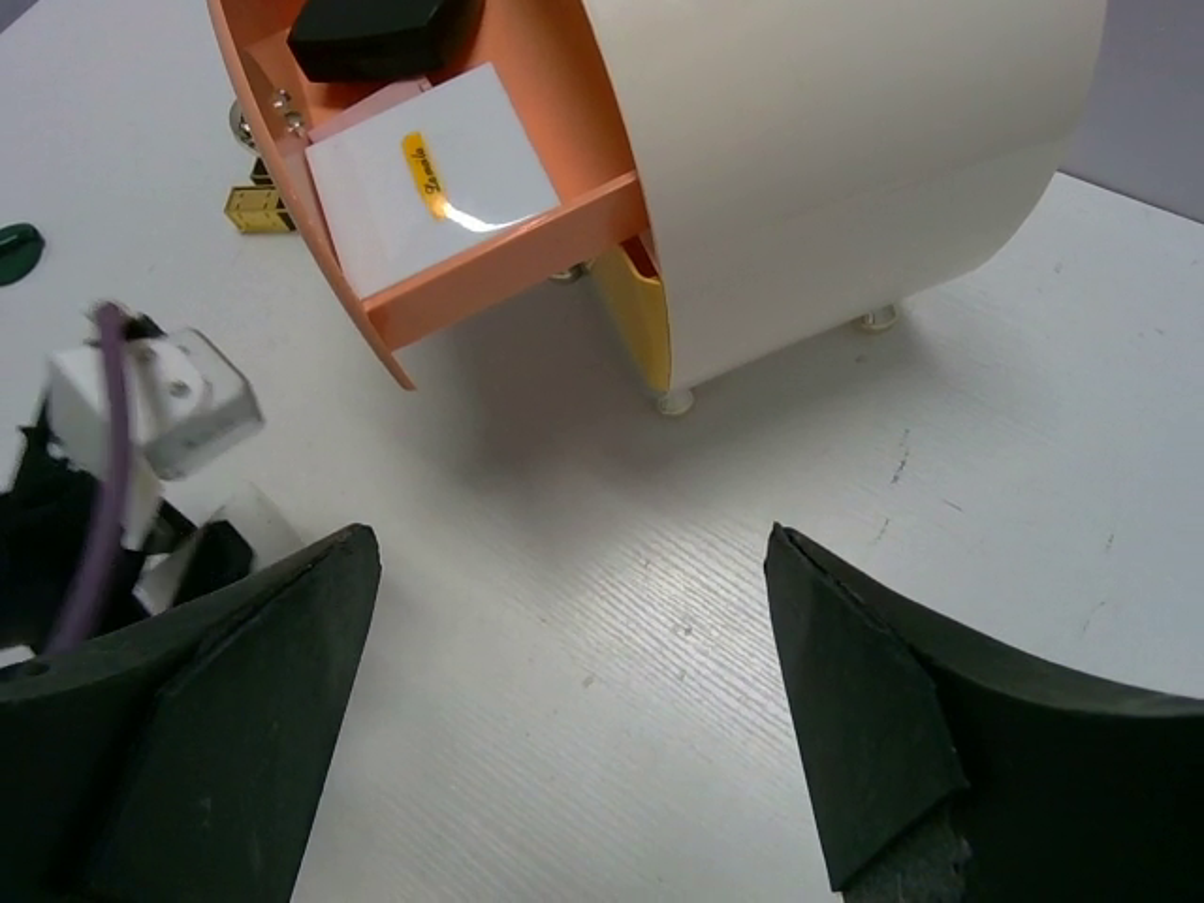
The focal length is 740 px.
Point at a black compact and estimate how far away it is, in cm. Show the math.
Location: (375, 34)
Edges: (288, 43), (459, 43)
Size in the image = 459 - 288 = 171 px
True size ≈ 6.6 cm
Depth = focal length · true size / size in the image = 740 · 6.6 / 171 = 28.6 cm
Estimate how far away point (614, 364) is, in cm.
44.0
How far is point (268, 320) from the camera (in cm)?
48.5
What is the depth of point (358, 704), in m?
0.383
